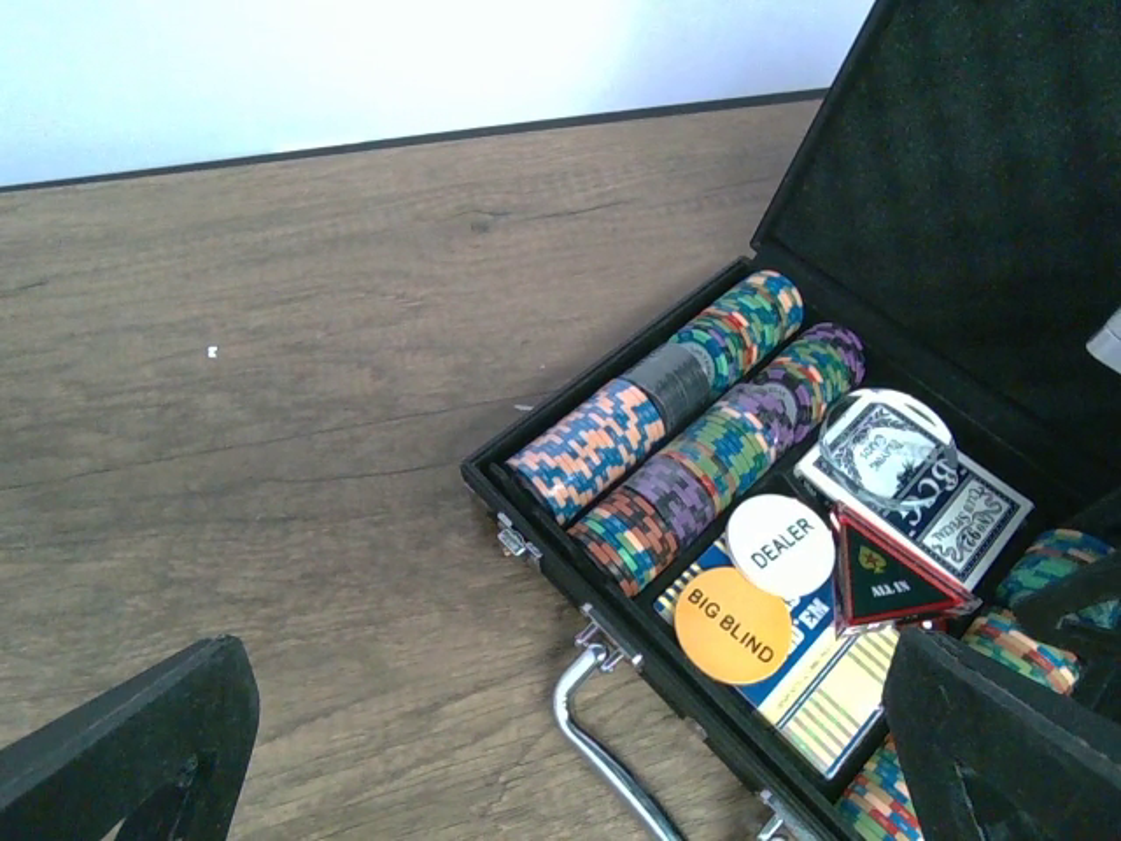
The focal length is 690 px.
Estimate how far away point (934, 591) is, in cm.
28.5
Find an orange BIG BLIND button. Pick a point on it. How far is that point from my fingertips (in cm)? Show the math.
Where the fingertips would meet: at (571, 676), depth ≈ 9.5 cm
Orange BIG BLIND button: at (733, 629), depth ≈ 27.4 cm
Ahead = object depth − fingertip depth = 27.4 − 9.5 = 17.9 cm
Right of the fingertips ≈ 6.6 cm
Down from the fingertips ≈ 4.7 cm
Total distance = √(ahead² + right² + down²) = √(17.9² + 6.6² + 4.7²) = 19.6 cm
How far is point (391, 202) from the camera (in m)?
0.45
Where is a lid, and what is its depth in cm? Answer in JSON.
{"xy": [951, 188], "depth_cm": 31.2}
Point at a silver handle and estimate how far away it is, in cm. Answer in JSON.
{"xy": [592, 657], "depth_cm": 28.9}
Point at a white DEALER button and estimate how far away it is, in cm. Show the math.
Pixel: (780, 544)
Opposite edges: (740, 505), (820, 585)
Span in pixels = √((820 − 740)² + (585 − 505)²) = 113 px
True span ≈ 4.6 cm
Depth = focal length × true span / span in pixels = 690 × 4.6 / 113 = 28.1 cm
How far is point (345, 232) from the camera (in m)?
0.44
